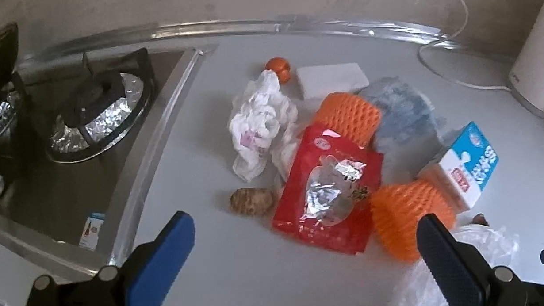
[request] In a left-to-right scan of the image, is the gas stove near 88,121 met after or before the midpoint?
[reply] before
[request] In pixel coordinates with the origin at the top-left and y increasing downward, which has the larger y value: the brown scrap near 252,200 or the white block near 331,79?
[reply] the brown scrap
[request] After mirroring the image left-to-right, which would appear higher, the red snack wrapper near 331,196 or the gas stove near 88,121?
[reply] the gas stove
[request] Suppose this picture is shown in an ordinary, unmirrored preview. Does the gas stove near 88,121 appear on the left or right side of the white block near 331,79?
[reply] left
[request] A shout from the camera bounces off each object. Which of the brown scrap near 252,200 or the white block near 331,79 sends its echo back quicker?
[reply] the brown scrap
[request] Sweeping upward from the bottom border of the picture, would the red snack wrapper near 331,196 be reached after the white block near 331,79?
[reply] no
